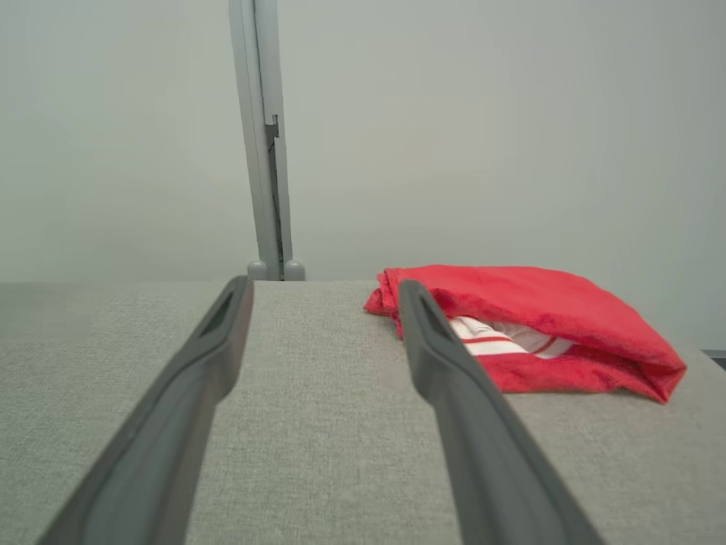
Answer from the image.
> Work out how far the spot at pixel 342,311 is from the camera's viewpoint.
It's about 346 mm away.
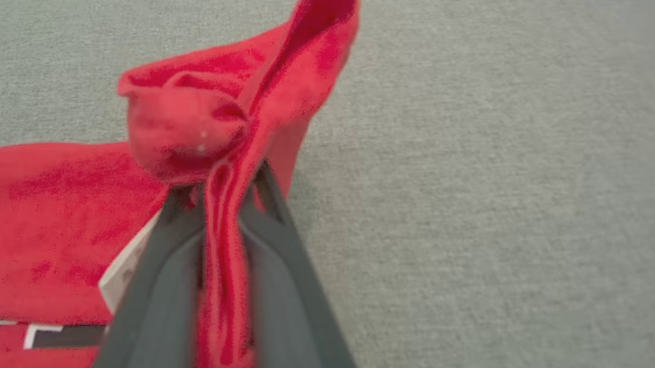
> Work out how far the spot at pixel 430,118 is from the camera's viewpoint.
It's about 210 mm away.
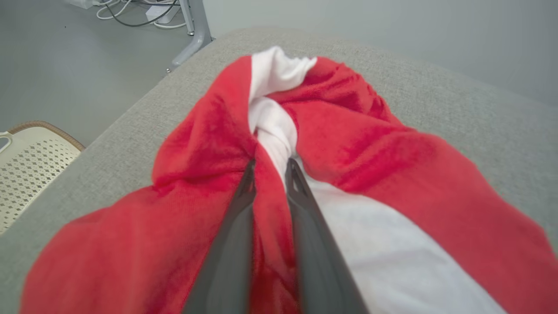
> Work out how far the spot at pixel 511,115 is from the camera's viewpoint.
It's about 156 mm away.
